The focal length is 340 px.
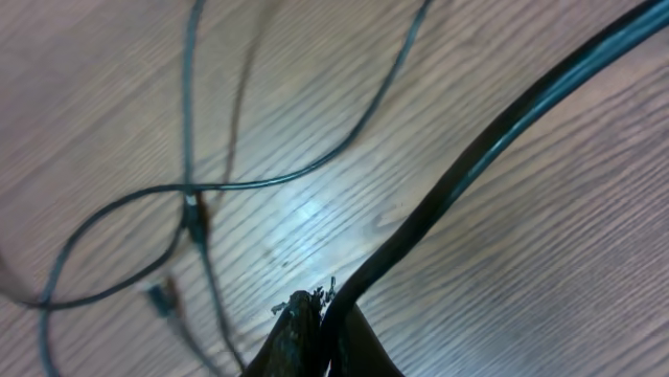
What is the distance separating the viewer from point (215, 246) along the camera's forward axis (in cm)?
26.1

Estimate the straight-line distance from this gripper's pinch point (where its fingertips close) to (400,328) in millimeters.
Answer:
166

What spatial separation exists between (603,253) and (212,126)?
0.297 m

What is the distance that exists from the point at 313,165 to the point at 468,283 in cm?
13.9

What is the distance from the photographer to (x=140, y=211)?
0.891ft

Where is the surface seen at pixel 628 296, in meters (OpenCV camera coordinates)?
(0.197, 0.073, 0.223)

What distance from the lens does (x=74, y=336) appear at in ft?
0.887

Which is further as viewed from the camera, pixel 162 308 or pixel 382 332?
pixel 162 308

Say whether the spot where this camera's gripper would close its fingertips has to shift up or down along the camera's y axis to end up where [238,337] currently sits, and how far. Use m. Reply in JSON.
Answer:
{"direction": "down", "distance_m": 0.078}

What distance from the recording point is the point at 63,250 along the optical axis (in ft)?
0.910

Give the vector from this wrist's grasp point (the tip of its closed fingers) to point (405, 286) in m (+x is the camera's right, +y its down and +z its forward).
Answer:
(0.052, 0.036, 0.147)

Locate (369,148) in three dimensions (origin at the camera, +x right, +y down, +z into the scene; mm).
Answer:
(28, -29, 253)

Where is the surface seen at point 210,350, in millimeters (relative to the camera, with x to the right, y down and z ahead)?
(-92, 124, 256)

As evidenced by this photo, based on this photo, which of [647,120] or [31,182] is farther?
[31,182]

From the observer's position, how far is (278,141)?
0.262m

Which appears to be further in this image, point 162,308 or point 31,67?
point 31,67

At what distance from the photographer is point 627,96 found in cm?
23.2

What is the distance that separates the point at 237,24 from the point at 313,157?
0.416ft

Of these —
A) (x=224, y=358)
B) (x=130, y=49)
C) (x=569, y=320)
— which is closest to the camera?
(x=569, y=320)

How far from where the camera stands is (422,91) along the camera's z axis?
0.823 ft

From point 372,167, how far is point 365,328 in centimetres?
18.6

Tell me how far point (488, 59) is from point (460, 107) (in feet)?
0.135

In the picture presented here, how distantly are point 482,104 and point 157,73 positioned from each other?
0.847ft

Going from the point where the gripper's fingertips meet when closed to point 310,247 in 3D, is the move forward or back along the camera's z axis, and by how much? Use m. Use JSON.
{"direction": "forward", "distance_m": 0.158}

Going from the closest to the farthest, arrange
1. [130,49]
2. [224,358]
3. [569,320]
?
[569,320] < [224,358] < [130,49]

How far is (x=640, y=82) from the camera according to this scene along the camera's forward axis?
0.762ft

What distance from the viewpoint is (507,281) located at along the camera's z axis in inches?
9.19
